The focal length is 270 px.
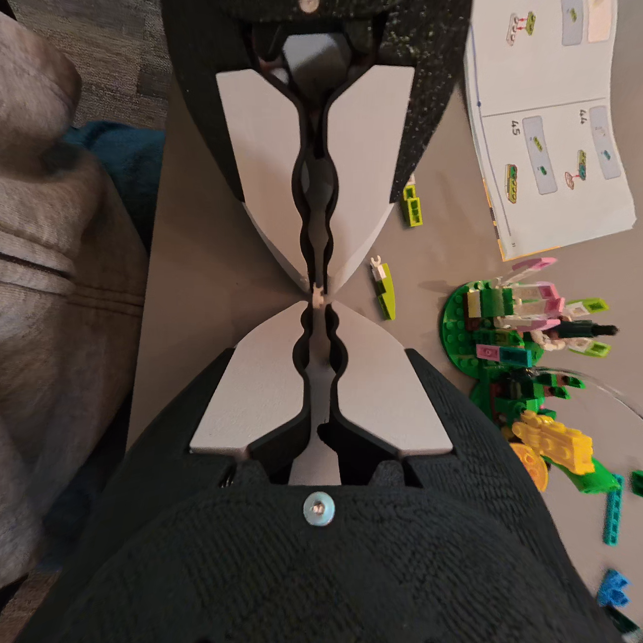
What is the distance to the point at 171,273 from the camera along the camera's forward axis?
5.49 inches

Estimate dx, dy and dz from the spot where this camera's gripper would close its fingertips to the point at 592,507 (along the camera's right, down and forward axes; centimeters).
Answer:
(19.2, 13.9, 4.6)

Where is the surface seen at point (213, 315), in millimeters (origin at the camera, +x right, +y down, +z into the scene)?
(-57, -3, 143)

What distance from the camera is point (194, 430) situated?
2.67 inches

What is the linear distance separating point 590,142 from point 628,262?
9.6 centimetres

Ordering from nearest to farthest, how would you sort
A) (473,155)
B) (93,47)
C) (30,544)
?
(30,544)
(473,155)
(93,47)

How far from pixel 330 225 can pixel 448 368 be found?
119 millimetres

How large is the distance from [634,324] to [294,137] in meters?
0.28

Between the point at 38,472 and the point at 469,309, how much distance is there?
28.1cm

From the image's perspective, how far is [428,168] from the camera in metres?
0.17

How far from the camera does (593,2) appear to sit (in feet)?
0.61

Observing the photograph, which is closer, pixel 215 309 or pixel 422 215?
pixel 215 309

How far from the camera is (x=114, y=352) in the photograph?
0.618 ft

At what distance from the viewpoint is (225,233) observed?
146 mm

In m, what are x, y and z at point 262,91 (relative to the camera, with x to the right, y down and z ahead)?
(-0.020, -0.077, 0.090)

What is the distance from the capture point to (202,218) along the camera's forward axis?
0.14m

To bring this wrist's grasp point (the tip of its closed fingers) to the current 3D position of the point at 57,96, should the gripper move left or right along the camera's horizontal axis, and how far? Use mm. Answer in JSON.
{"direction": "left", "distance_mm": 137}

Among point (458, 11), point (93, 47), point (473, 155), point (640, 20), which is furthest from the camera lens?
point (93, 47)

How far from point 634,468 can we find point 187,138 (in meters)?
0.37

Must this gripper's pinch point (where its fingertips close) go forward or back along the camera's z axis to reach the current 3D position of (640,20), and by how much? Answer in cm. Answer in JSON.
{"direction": "forward", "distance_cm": 7.5}

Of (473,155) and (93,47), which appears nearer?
(473,155)

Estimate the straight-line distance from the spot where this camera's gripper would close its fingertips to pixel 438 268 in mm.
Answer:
85

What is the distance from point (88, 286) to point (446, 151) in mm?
253

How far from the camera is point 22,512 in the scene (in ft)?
0.39

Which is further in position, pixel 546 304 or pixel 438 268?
pixel 438 268

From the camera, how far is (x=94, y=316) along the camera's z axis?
18.2 cm

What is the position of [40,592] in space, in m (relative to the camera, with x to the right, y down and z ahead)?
(-0.721, 0.696, 0.692)
